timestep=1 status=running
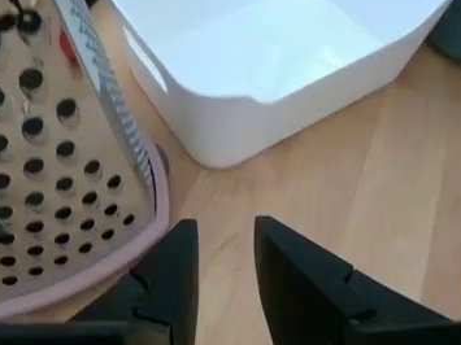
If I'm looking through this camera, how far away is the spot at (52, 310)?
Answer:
22.1 cm
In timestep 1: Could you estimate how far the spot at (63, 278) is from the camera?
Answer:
20.6 cm
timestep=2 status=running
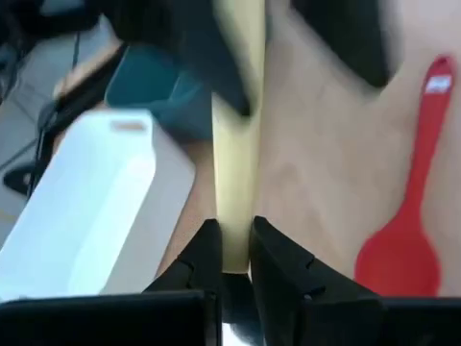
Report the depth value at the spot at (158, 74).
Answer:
38.0 cm
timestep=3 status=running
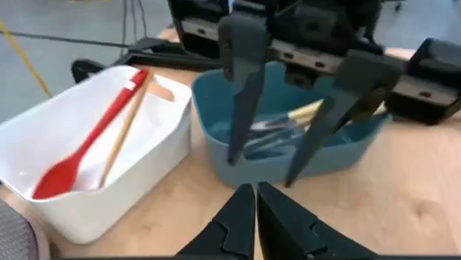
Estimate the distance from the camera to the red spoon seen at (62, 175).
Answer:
30.6 cm
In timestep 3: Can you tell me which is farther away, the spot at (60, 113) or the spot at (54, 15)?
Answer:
the spot at (54, 15)
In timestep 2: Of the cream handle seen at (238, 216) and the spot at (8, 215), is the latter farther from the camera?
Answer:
yes
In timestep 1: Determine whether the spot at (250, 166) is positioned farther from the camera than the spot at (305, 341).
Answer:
yes
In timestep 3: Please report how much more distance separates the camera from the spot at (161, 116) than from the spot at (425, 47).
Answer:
23.8 cm
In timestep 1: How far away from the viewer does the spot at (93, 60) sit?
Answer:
13.4 cm
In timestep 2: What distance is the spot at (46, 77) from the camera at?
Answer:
303.6 cm
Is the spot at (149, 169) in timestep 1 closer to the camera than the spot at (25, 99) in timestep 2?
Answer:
yes
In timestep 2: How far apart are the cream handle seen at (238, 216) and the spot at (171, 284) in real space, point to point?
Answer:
4.3 cm
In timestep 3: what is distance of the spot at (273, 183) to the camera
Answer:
33.0 cm
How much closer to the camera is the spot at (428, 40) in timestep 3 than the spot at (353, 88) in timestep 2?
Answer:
12.6 cm
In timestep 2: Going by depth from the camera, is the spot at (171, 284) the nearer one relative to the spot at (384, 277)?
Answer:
yes
